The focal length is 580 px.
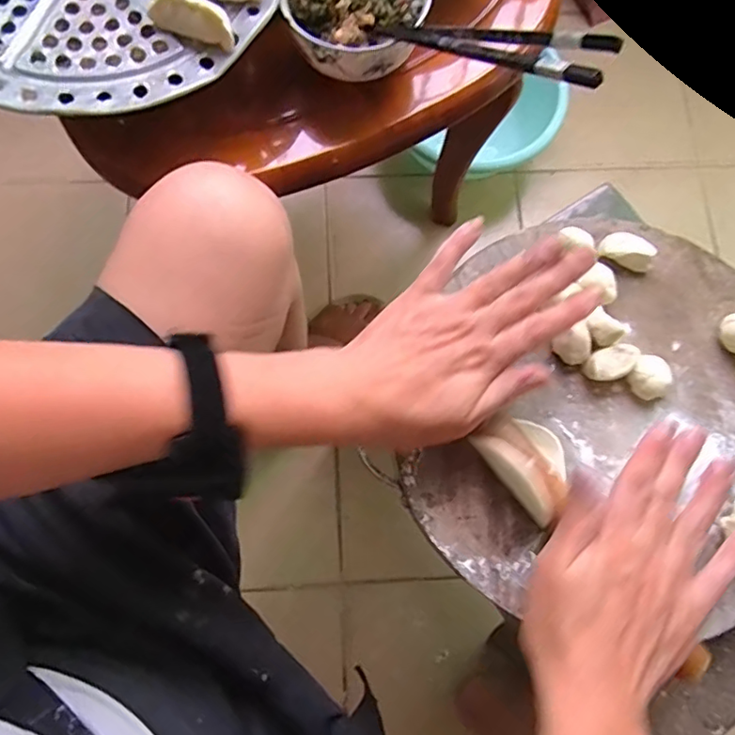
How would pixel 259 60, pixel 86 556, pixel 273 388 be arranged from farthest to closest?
1. pixel 259 60
2. pixel 86 556
3. pixel 273 388

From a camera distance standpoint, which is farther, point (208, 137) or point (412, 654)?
point (412, 654)

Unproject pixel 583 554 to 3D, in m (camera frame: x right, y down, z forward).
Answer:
(0.117, 0.101, 0.314)

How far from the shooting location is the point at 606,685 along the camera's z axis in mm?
283

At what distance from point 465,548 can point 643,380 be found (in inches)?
6.23

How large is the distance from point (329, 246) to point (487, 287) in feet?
1.818

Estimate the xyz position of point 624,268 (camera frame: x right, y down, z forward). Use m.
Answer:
(0.180, -0.069, 0.404)

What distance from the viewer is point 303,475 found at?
0.797m

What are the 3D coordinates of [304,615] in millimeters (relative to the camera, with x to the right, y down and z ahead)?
(-83, 322, 752)

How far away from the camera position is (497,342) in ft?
1.102

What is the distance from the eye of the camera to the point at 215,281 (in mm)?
345

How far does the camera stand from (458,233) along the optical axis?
0.354 m

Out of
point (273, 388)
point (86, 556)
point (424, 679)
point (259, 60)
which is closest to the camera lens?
point (273, 388)

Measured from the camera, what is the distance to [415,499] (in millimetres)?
367

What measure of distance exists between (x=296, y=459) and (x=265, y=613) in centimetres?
20.1

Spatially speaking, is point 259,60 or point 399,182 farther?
point 399,182

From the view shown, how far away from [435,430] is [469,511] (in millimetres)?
73

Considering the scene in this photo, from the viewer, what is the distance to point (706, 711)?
38.1 cm

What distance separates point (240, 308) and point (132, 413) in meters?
0.127

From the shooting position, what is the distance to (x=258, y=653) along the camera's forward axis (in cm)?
38.9

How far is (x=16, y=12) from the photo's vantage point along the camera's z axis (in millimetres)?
404

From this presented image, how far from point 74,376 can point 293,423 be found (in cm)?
10.1
